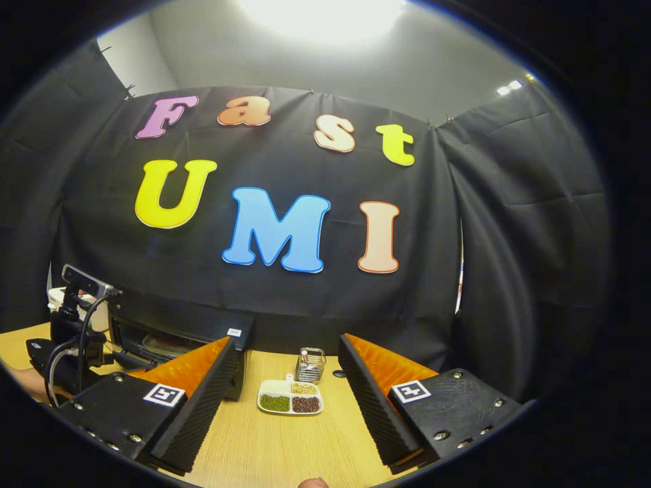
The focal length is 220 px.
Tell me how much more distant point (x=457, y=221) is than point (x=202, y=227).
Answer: 22.3 cm more distance.
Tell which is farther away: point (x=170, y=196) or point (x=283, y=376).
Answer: Looks like point (x=170, y=196).
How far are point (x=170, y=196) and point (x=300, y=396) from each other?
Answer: Somewhere around 85.1 cm.
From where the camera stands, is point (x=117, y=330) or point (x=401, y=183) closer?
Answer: Point (x=117, y=330), I think.
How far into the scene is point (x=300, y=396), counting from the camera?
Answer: The depth is 39.8 cm.
